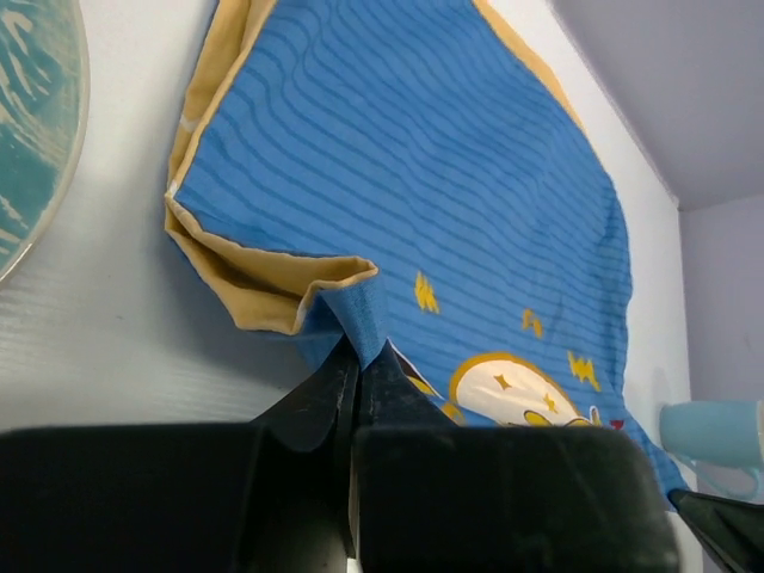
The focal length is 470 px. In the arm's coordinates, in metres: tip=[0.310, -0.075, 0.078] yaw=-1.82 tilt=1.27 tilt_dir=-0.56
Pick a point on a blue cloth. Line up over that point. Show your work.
Blue cloth: pixel (380, 131)
Going straight down, the gripper lands at: (253, 360)
Offset right in the picture ≈ 0.062 m
Offset up in the picture ≈ 0.132 m
Picture right, in the arm's axes = (cos(yaw), sin(yaw)) = (cos(-1.82), sin(-1.82)) = (-0.247, -0.969)
Picture up, in the arm's axes = (-sin(yaw), cos(yaw)) = (0.969, -0.247)
Move = offset right · picture right + offset up · picture up = 0.062 · (-0.247, -0.969) + 0.132 · (0.969, -0.247) = (0.113, -0.093) m
Target = tip + move = (0.310, -0.075) + (0.113, -0.093) = (0.423, -0.168) m
Distance to move = √(0.113² + (-0.093)²) = 0.146 m
Lined up before moving (within 0.02 m)? 0.146 ≥ 0.02, so no
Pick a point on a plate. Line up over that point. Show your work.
Plate: pixel (43, 48)
Going straight down, the gripper lands at: (253, 360)
Offset right in the picture ≈ -0.092 m
Offset up in the picture ≈ 0.084 m
Picture right, in the arm's axes = (cos(yaw), sin(yaw)) = (cos(-1.82), sin(-1.82)) = (-0.247, -0.969)
Picture up, in the arm's axes = (-sin(yaw), cos(yaw)) = (0.969, -0.247)
Move = offset right · picture right + offset up · picture up = -0.092 · (-0.247, -0.969) + 0.084 · (0.969, -0.247) = (0.104, 0.068) m
Target = tip + move = (0.310, -0.075) + (0.104, 0.068) = (0.414, -0.007) m
Distance to move = √(0.104² + 0.068²) = 0.124 m
Lined up before moving (within 0.02 m)? 0.124 ≥ 0.02, so no
